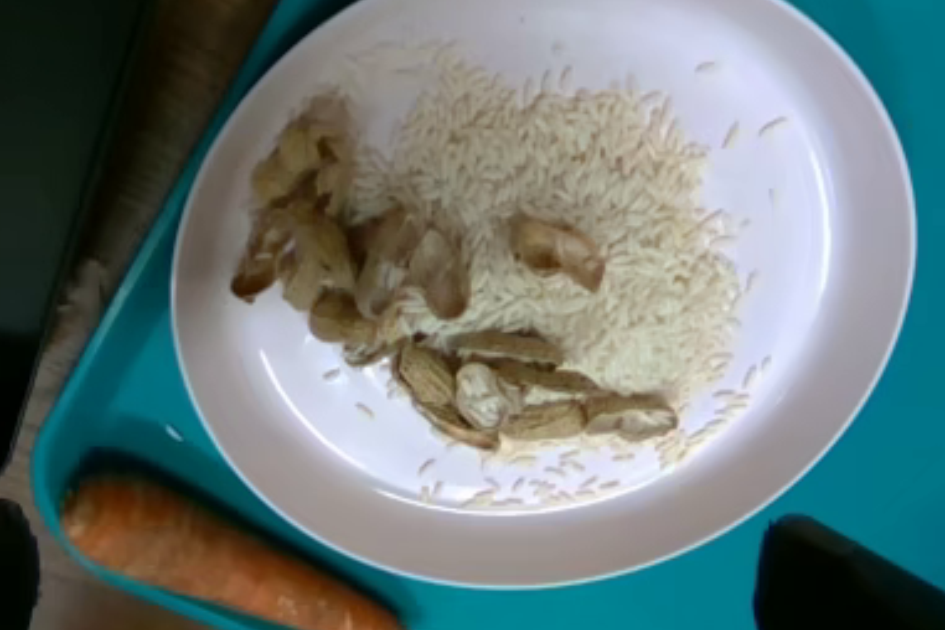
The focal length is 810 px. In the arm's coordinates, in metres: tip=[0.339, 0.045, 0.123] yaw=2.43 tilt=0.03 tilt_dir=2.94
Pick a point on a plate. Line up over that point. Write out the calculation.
Plate: at (636, 18)
Spot straight below the gripper: (382, 201)
Gap right in the picture: about 0.058 m
Gap up in the picture: about 0.042 m
Picture right, in the arm's axes = (cos(yaw), sin(yaw)) = (cos(2.43), sin(2.43)) = (-0.757, 0.653)
Picture up, in the arm's axes = (-sin(yaw), cos(yaw)) = (-0.653, -0.757)
Move = gap right * picture right + gap up * picture up = 0.058 * (-0.757, 0.653) + 0.042 * (-0.653, -0.757) = (-0.071, 0.006) m
New position = tip + move = (0.339, 0.045) + (-0.071, 0.006) = (0.268, 0.051) m
Length of the move = sqrt((-0.071)^2 + 0.006^2) = 0.071 m
Lined up to begin with (within 0.02 m)? 0.071 >= 0.02, so no
